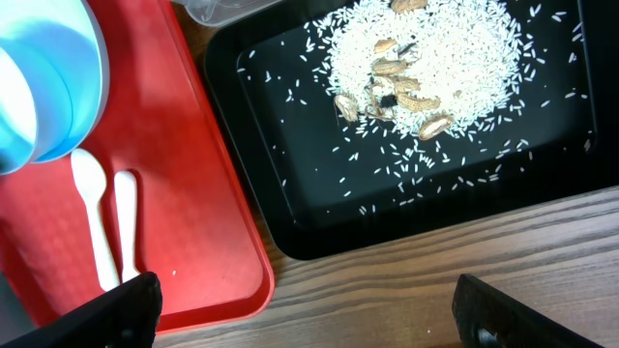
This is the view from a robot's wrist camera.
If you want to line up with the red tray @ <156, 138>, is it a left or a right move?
Left
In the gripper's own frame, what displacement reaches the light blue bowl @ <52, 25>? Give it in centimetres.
Left 21.6 centimetres, up 7.6 centimetres and forward 21.7 centimetres
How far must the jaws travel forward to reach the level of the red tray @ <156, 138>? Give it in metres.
0.198 metres
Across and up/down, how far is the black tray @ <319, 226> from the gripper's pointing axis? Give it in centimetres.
Right 1.1 centimetres and down 9.1 centimetres
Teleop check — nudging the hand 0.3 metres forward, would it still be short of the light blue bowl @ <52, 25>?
No
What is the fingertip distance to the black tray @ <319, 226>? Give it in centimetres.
19.0 centimetres
